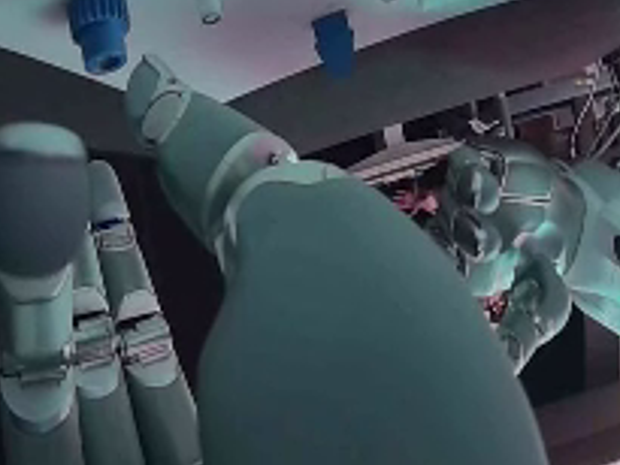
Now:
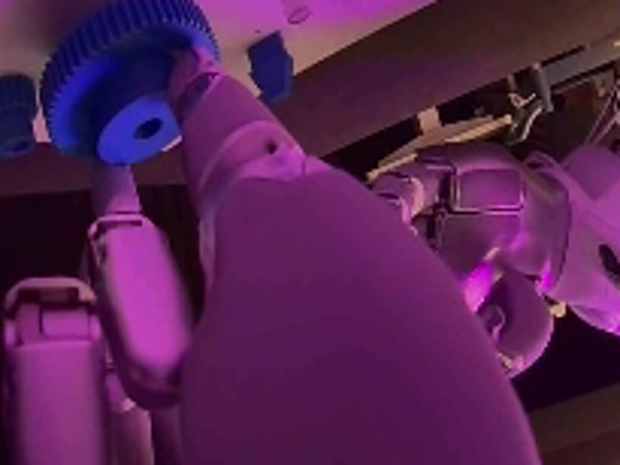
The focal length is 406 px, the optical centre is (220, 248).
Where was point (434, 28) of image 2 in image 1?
[454, 38]
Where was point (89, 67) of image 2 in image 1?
moved
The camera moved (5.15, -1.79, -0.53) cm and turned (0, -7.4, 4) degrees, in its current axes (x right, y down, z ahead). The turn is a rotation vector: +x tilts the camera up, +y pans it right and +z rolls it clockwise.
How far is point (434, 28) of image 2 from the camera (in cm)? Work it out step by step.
Same point in image 1: (454, 38)
Lens distortion: too large to triangulate
Depth ~ 23.9 cm
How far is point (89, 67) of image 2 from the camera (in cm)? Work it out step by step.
Same point in image 1: it moved, so can't triangulate
Depth ~ 11.1 cm
